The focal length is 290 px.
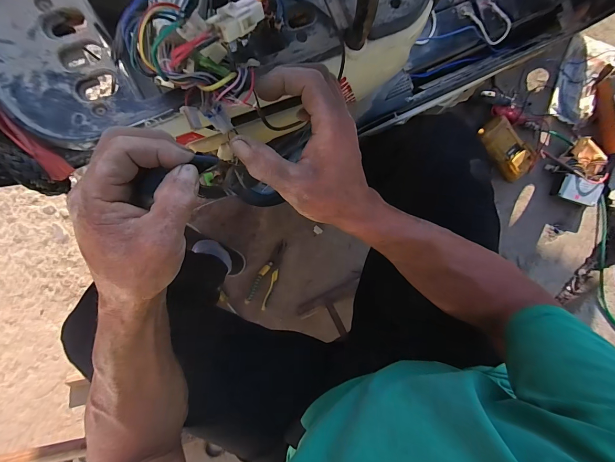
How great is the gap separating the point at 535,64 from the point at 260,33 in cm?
100.3

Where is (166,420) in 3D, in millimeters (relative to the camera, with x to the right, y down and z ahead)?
(-148, 198, 308)

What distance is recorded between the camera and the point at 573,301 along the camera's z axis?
97.0cm

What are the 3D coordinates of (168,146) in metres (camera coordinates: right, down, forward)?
(-0.096, -0.059, 0.203)

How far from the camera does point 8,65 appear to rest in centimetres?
25.2

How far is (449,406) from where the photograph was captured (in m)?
0.25

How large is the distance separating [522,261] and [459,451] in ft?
3.02

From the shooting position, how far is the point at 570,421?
206 millimetres

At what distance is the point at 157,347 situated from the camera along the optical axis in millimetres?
272

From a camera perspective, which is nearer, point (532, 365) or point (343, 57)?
point (532, 365)

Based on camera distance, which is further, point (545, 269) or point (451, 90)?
point (545, 269)

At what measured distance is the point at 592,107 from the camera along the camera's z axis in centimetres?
89.1

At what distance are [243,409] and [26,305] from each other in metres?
0.67

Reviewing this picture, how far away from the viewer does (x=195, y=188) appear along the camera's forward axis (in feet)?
0.70

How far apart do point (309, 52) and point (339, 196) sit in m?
0.16

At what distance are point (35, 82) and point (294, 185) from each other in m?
0.25

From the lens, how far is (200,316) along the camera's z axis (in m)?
0.64

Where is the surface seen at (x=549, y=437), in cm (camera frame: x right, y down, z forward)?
(16.9, 14.4, 20.5)

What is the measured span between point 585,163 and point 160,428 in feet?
4.00

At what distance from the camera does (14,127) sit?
252mm

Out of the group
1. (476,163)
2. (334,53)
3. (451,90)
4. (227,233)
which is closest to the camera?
(334,53)

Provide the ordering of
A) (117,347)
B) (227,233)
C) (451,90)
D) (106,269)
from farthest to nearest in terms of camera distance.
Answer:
(227,233) > (451,90) > (117,347) > (106,269)

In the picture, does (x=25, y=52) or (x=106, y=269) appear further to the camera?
(x=25, y=52)
